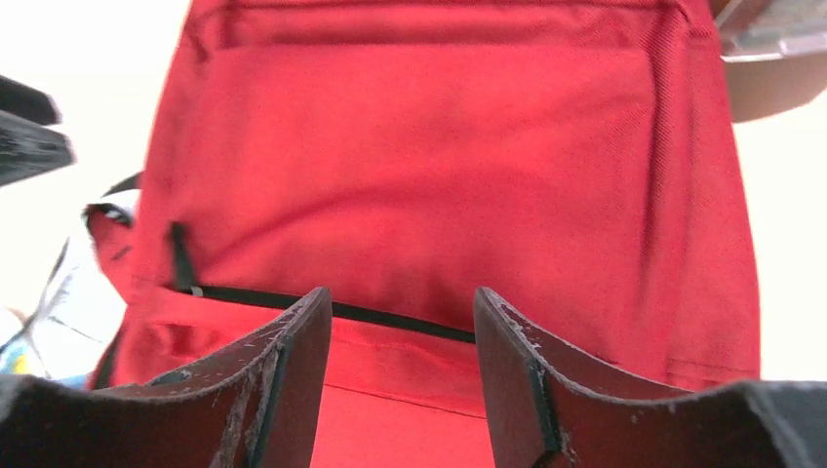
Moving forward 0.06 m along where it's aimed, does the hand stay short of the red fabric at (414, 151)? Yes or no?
Yes
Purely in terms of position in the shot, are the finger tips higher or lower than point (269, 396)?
Higher
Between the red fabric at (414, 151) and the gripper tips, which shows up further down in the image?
The gripper tips
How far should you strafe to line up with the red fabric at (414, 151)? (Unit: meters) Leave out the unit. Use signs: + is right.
0.005
